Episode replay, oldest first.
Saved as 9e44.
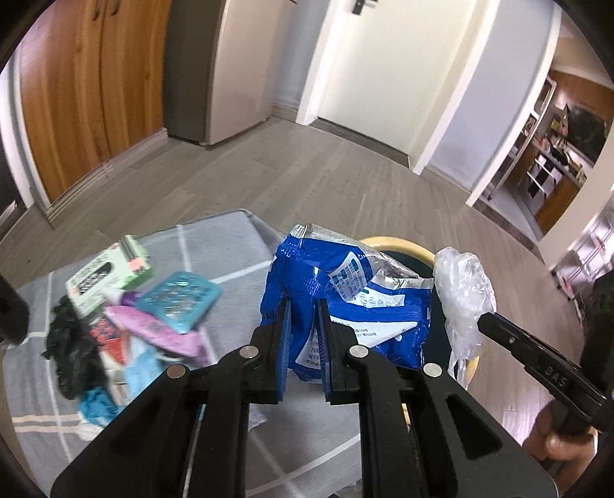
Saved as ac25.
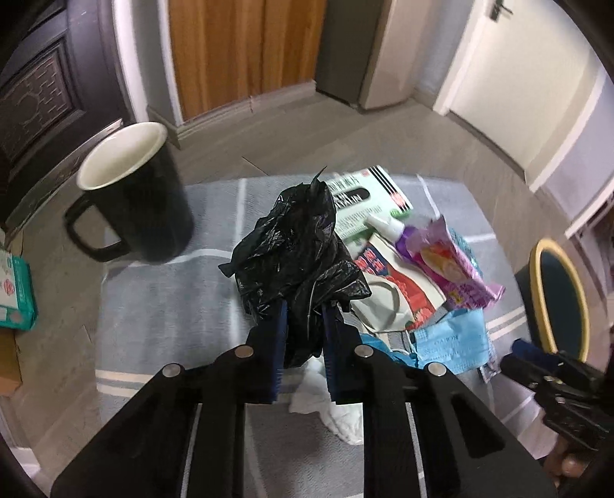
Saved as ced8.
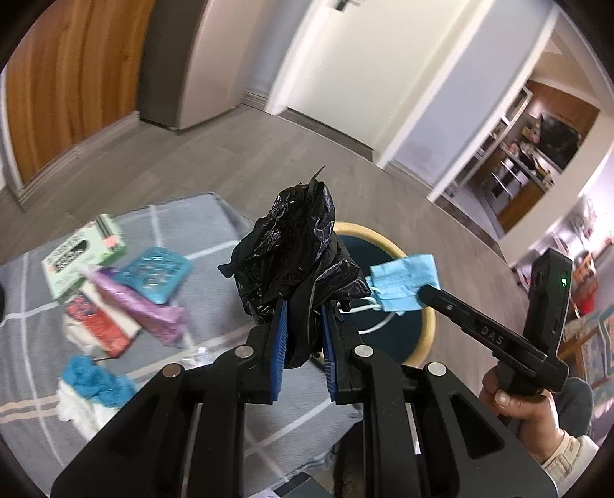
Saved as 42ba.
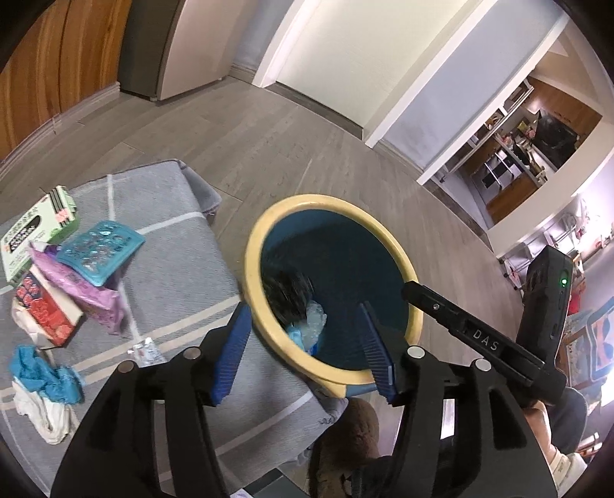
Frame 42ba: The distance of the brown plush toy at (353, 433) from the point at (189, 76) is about 128 centimeters.
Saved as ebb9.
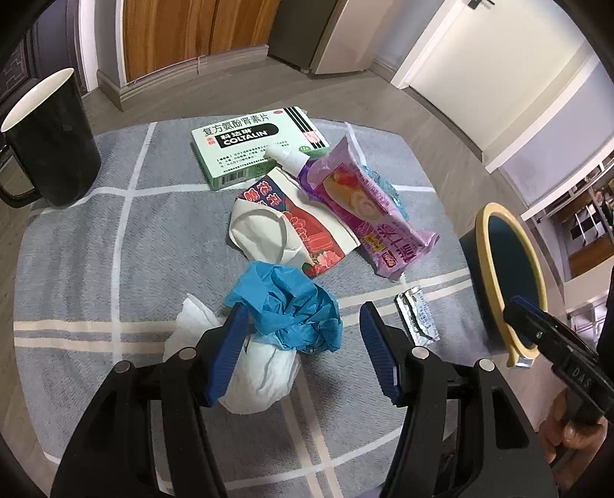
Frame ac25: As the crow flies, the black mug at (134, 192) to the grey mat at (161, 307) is 11 centimeters.
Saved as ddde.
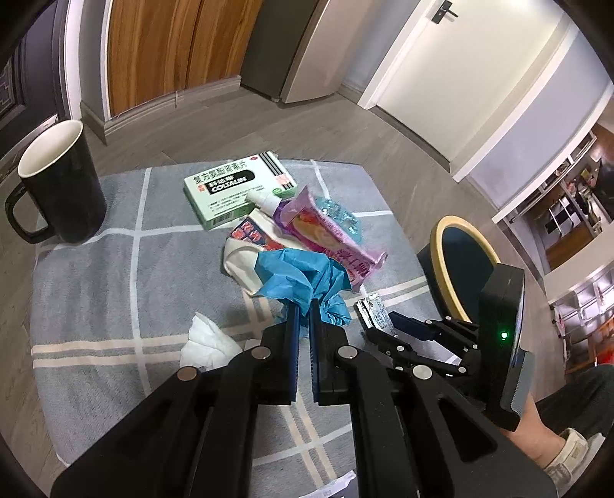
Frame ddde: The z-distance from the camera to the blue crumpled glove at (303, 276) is 12 centimeters.
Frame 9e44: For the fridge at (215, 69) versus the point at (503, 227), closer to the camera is the fridge at (215, 69).
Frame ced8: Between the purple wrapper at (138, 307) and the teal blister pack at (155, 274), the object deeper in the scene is the teal blister pack.
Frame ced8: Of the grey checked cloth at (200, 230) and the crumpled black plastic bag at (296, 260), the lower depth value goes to the crumpled black plastic bag.
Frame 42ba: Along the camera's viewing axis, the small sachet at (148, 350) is 17 centimeters out.
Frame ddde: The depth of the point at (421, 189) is 95 centimeters.
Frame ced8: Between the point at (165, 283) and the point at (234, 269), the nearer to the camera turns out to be the point at (234, 269).
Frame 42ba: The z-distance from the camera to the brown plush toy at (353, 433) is 34 centimeters.
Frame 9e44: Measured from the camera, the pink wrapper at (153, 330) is 17 centimeters away.
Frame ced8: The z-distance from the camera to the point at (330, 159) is 114 centimeters.
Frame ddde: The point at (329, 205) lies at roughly 30 centimeters from the camera.
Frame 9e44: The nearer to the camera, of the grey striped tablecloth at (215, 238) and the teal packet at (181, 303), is the teal packet.
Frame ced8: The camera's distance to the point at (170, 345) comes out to 21 centimeters.
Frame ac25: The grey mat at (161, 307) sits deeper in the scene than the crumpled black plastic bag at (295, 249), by 6 centimeters.
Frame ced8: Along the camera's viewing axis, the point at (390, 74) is 110 centimeters out.
